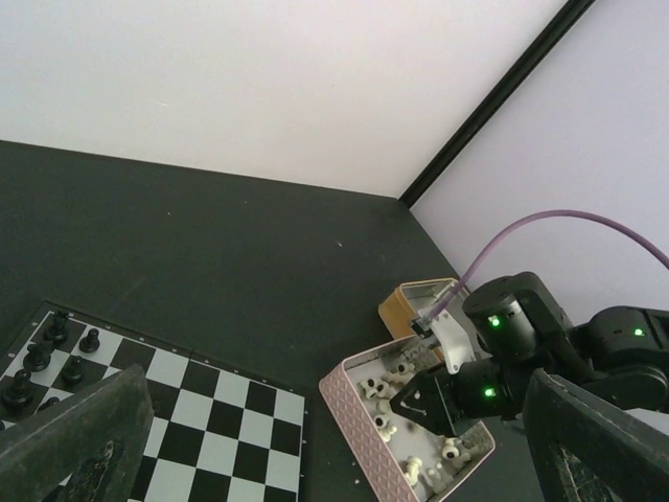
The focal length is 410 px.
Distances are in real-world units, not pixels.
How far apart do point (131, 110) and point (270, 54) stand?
20.3cm

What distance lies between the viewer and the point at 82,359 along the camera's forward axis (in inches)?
12.88

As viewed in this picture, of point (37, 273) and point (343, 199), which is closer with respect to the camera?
point (37, 273)

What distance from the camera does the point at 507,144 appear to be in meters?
0.871

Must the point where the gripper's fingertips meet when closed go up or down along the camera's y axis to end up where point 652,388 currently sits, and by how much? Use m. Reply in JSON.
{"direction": "down", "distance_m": 0.066}

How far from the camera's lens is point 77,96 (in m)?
0.499

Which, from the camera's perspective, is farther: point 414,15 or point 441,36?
point 441,36

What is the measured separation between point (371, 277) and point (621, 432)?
0.634 metres

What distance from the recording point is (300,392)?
17.41 inches

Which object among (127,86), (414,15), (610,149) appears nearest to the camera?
(127,86)

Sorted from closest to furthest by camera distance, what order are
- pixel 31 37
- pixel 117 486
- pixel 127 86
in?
pixel 117 486 < pixel 31 37 < pixel 127 86

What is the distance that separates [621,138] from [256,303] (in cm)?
69.8

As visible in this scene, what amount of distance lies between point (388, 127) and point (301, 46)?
10.74 inches

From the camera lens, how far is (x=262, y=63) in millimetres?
578

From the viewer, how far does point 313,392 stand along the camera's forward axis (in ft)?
1.546

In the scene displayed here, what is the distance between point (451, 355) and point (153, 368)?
0.294 m

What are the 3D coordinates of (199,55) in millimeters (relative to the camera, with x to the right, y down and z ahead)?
(-178, -256, 528)

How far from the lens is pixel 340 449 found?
0.441 metres

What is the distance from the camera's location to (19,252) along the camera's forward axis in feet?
1.288

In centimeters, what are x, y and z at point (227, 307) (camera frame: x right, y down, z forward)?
(-12.9, 6.5, 48.7)

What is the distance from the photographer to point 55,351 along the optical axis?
33.7cm

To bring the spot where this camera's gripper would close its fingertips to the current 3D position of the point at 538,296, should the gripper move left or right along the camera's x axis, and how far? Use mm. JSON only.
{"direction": "right", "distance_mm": 166}

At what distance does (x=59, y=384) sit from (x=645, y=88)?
926mm

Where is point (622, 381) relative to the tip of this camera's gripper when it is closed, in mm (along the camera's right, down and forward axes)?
(215, 63, 211)

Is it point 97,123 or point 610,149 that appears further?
point 610,149

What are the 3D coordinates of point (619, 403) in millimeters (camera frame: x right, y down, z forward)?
(218, 115, 313)

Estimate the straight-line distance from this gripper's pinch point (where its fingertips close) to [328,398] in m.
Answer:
0.397
